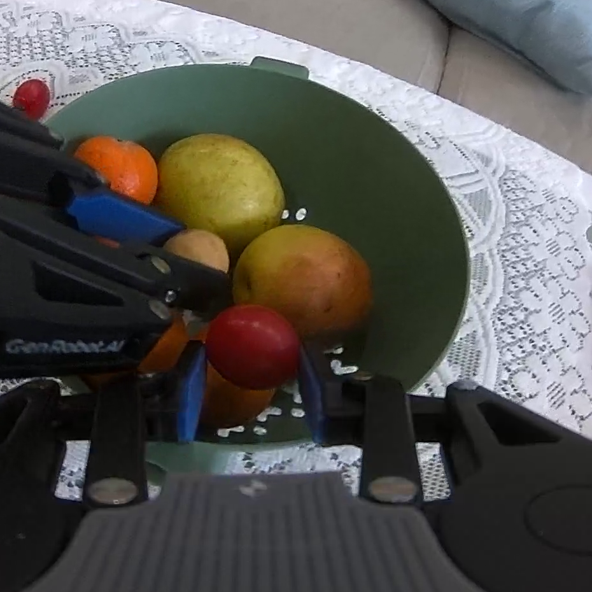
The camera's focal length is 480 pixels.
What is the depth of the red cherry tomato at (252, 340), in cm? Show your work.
Actual span: about 2.5 cm
Edge pixels: (248, 389), (255, 305)
Span in the image = sqrt((255 - 248)^2 + (389 - 305)^2) = 84 px
Depth = focal length * actual span / span in the image = 480 * 2.5 / 84 = 14.3 cm
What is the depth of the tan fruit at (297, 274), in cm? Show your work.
Actual span: about 6.2 cm
Edge pixels: (246, 249), (369, 311)
Span in the image = sqrt((369 - 246)^2 + (311 - 249)^2) = 138 px
Depth = focal length * actual span / span in the image = 480 * 6.2 / 138 = 21.6 cm
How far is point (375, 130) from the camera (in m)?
0.235
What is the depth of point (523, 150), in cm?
39.4
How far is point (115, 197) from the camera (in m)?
0.172
